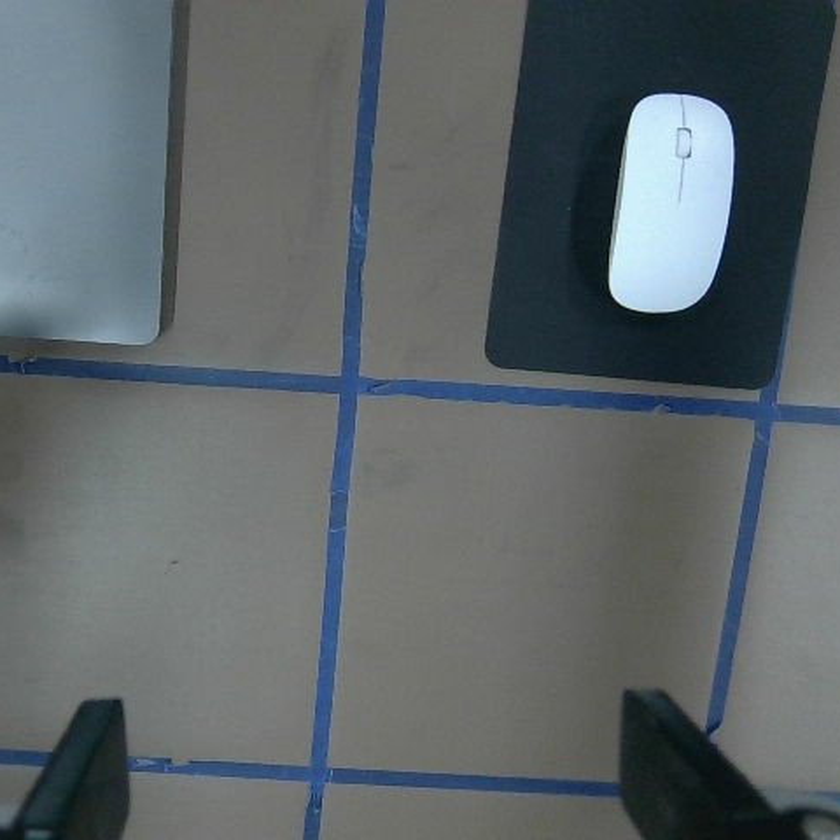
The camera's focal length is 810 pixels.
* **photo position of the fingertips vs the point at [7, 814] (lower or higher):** higher
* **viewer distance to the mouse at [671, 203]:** 42.0 centimeters
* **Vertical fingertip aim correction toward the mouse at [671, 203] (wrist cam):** up
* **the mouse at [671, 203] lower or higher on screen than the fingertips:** higher
